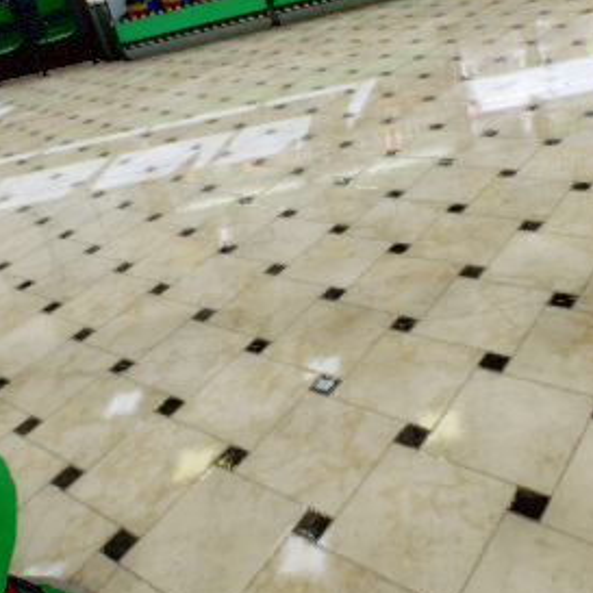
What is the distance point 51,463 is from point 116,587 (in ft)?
2.33

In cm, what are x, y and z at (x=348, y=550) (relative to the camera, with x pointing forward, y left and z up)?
(205, -15, -70)

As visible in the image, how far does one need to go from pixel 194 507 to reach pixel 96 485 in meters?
0.42

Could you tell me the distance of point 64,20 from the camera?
9952 mm

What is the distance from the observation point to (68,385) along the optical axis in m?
3.11

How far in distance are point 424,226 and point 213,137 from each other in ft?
8.80

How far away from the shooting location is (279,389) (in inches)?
107

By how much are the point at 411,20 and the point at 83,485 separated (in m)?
6.54

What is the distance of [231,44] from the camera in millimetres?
8859

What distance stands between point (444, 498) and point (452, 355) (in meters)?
0.66

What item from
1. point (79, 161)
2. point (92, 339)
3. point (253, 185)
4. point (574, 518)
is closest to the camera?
point (574, 518)

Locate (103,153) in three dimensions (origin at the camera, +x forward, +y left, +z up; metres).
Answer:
(6.03, 1.70, 1.29)

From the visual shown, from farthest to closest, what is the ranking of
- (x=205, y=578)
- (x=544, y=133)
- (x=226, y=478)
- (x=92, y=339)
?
1. (x=544, y=133)
2. (x=92, y=339)
3. (x=226, y=478)
4. (x=205, y=578)

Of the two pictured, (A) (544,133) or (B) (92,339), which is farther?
(A) (544,133)

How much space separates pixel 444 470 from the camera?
220 centimetres

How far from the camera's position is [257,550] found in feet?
7.00

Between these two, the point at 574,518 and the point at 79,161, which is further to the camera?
the point at 79,161

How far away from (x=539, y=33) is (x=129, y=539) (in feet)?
17.7

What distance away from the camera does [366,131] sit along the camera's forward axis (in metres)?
4.87

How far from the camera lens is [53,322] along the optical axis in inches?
143

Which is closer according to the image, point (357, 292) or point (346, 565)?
point (346, 565)

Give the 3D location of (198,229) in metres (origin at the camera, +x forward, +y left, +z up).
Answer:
(4.16, 0.59, 0.42)

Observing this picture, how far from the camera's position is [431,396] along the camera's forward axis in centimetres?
248
